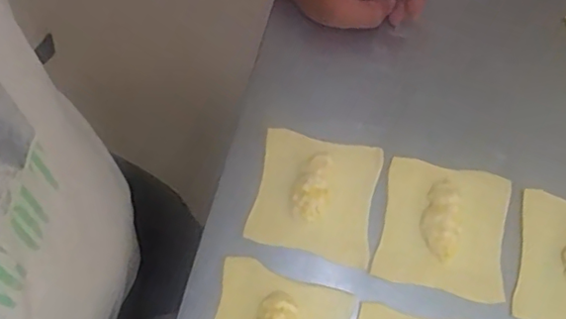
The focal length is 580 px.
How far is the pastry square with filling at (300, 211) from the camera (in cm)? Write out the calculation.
Edges: (244, 224), (369, 251)
Real size ≈ 10.3 cm
Size in pixels = √((369 - 244)² + (251 - 224)²) = 128 px
Depth = focal length × real size / size in pixels = 580 × 10.3 / 128 = 46.7 cm
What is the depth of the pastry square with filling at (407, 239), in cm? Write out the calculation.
Edges: (370, 267), (504, 292)
Real size ≈ 10.8 cm
Size in pixels = √((504 - 370)² + (292 - 267)²) = 136 px
Depth = focal length × real size / size in pixels = 580 × 10.8 / 136 = 46.1 cm
